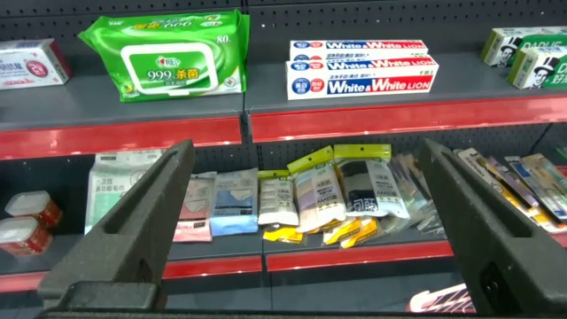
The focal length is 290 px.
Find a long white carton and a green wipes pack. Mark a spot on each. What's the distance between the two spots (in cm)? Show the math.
Long white carton: pixel (392, 75), depth ≈ 38.9 cm
Green wipes pack: pixel (174, 56), depth ≈ 36.6 cm
Difference in the image plane ≈ 28.2 cm
Depth difference = 38.9 - 36.6 = 2.3 cm
Total distance = √(difference in the image plane² + depth difference²) = √(28.2² + 2.3²) = 28.3 cm
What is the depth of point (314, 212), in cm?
68.0
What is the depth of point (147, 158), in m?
0.728
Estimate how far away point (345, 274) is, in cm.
98.9
